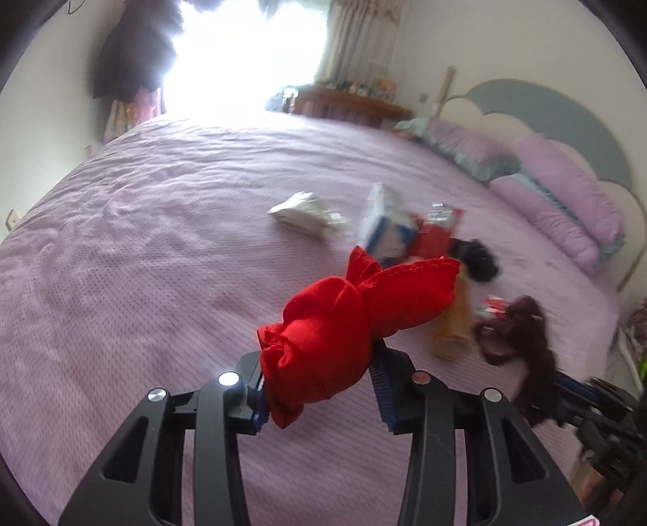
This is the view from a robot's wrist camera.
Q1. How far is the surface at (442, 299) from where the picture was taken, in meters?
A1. ~0.088 m

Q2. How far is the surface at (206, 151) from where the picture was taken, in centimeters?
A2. ~43.8 cm

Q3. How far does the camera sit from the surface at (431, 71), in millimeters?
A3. ~1479 mm

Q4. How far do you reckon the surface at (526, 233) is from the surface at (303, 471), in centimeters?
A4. ~83.1 cm

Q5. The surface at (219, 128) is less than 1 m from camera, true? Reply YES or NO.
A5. YES

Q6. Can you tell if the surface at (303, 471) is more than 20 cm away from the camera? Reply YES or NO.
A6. NO

